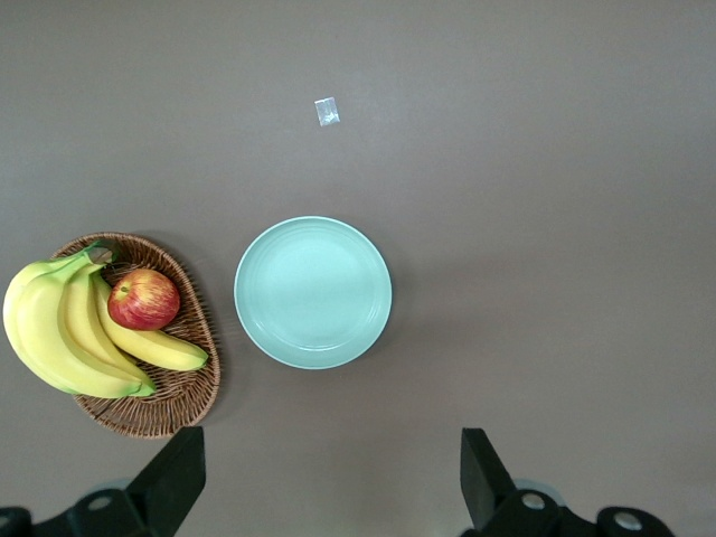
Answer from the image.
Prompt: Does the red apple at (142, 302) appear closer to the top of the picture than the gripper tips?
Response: Yes.

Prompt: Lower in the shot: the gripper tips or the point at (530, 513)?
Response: The point at (530, 513) is lower in the shot.

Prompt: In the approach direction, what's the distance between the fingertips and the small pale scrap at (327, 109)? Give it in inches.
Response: Approximately 15.0 inches.

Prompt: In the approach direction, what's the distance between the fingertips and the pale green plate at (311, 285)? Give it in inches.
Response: Approximately 15.8 inches.

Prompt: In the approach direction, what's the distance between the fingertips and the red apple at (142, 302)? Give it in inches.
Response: Approximately 12.9 inches.

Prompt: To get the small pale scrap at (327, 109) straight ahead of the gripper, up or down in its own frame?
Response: Move the gripper up.

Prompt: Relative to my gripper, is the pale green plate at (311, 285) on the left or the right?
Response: Left, as far as I can tell.

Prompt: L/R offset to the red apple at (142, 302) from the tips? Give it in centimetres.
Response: From here, 23.9 centimetres to the left.

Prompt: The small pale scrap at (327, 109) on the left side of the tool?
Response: yes

